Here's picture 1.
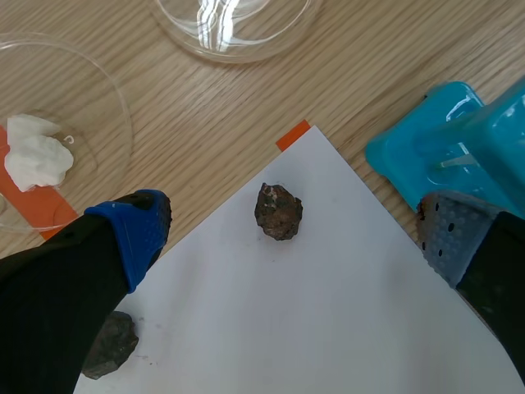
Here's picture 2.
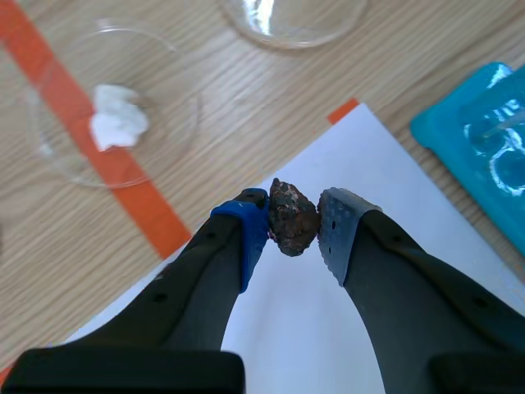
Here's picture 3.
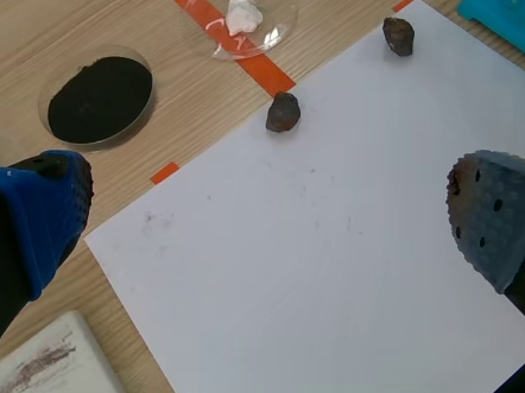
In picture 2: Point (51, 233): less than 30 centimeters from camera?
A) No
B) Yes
B
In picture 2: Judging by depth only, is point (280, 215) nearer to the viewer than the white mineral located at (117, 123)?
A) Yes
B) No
A
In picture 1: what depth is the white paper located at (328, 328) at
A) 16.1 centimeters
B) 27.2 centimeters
A
